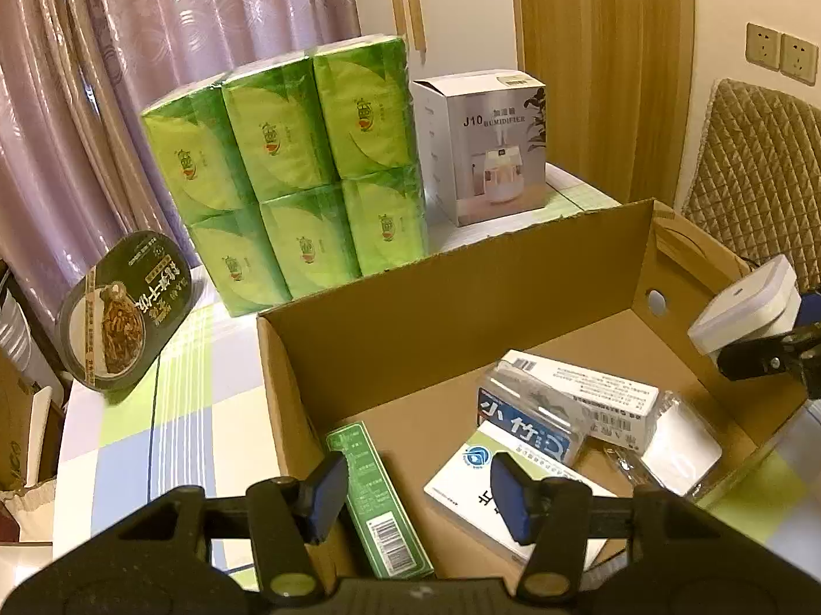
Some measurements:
Quick check: width of the blue-labelled pack?
1. 41 mm 2. 72 mm
1.
I want to know how far the blue-labelled pack is from the camera.
1. 279 mm 2. 174 mm
1.
Whats the length of the blue-labelled pack
1. 81 mm 2. 41 mm 3. 29 mm 4. 57 mm
1.
The green carton near (380, 496) — depth?
1. 403 mm 2. 150 mm 3. 246 mm 4. 663 mm
3.
Which of these is closer to the viewer: the humidifier carton near (488, 144) or the open cardboard box?
1. the open cardboard box 2. the humidifier carton
1.
Which of the white plug-in adapter or the noodle bowl is the shorter distance from the camera?
1. the noodle bowl 2. the white plug-in adapter
2.
